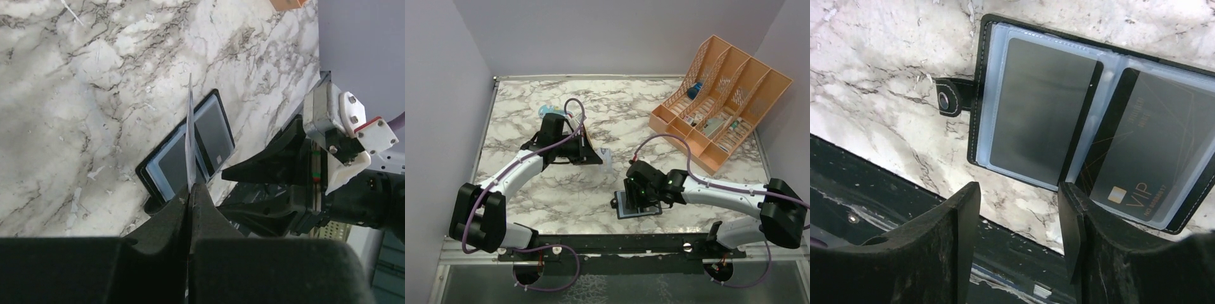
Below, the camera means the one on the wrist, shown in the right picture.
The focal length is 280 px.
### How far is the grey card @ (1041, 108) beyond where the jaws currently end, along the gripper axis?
Approximately 45 mm.

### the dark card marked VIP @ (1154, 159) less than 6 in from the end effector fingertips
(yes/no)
Yes.

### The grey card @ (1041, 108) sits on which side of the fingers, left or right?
Right.

